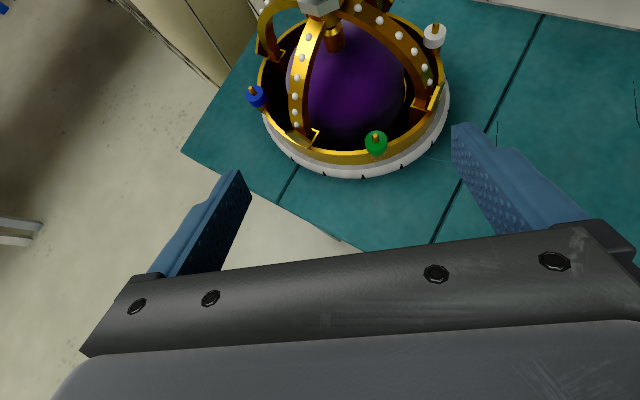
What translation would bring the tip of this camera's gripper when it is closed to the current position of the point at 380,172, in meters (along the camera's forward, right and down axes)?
(0.137, 0.050, -0.009)

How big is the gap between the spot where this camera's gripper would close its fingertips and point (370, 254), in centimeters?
9.1

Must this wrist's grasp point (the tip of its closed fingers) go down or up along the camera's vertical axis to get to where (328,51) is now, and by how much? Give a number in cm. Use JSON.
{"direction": "up", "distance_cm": 11.2}

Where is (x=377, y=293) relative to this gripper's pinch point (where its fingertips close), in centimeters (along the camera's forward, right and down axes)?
(-9.4, 0.0, 3.7)

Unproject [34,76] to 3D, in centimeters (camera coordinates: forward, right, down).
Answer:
(189.8, -188.8, -81.7)

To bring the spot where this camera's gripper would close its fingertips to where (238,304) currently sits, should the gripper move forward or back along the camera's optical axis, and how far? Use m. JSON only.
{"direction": "back", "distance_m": 0.087}

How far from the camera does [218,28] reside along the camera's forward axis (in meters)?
0.844

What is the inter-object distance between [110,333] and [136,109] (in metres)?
1.878

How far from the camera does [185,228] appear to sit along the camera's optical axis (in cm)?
12.0

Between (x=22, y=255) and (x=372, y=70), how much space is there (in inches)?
81.60

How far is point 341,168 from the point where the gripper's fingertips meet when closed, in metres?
0.142

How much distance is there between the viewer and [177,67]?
1598 millimetres

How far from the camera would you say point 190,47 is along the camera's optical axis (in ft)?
2.689

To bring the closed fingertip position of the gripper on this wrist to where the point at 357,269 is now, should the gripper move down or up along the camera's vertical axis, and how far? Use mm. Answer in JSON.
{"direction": "down", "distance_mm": 34}

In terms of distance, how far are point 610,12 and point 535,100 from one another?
4.61 inches

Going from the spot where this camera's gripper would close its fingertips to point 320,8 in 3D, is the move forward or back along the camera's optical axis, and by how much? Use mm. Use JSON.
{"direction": "forward", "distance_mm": 47}

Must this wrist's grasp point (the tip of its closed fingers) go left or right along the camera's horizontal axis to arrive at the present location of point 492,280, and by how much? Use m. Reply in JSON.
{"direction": "right", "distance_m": 0.021}

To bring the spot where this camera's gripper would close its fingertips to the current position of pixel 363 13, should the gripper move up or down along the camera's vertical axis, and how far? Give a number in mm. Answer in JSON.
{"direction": "up", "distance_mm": 114}

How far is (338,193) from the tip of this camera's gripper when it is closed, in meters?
0.157

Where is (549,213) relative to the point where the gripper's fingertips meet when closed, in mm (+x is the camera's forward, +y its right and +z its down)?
(-74, 51, 22)
